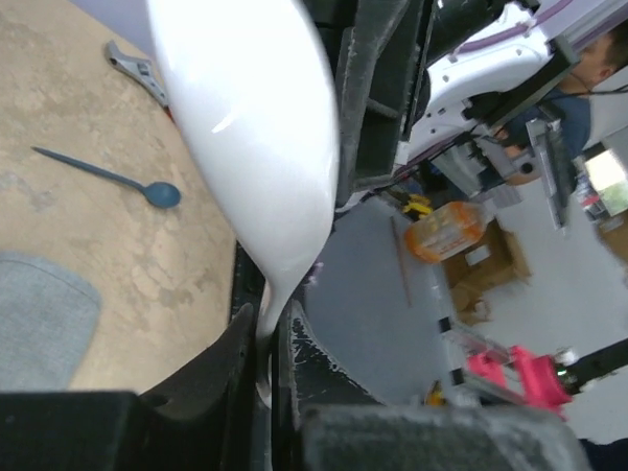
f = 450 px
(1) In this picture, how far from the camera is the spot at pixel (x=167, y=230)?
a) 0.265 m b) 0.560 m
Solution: b
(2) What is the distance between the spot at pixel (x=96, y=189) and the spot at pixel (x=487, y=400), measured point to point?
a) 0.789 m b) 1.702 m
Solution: a
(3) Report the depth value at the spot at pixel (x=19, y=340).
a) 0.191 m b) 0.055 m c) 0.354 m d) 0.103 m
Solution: c
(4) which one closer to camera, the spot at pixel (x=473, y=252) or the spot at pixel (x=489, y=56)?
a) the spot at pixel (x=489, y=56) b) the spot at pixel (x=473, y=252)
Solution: a
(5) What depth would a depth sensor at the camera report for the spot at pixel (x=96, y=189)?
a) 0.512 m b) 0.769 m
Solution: a
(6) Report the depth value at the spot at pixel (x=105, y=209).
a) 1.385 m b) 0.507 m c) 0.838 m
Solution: b
